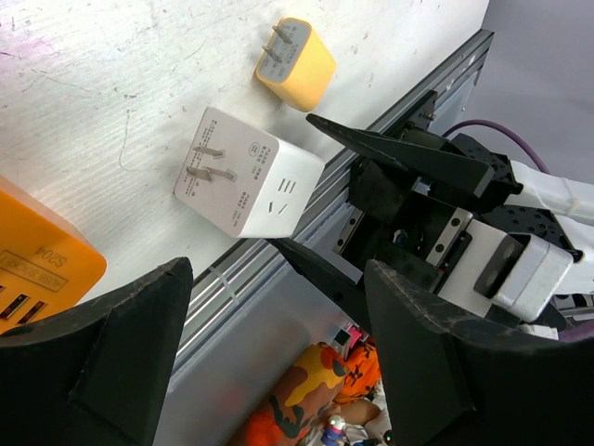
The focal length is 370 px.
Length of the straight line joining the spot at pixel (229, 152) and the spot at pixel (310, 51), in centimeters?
8.2 cm
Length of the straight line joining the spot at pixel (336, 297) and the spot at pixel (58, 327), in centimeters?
19.5 cm
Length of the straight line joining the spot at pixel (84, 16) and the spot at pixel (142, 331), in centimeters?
12.8 cm
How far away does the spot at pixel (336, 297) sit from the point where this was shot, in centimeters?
25.3 cm
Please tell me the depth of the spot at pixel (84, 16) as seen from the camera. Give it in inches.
5.7 in
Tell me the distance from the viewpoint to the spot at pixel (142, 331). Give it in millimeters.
103 mm
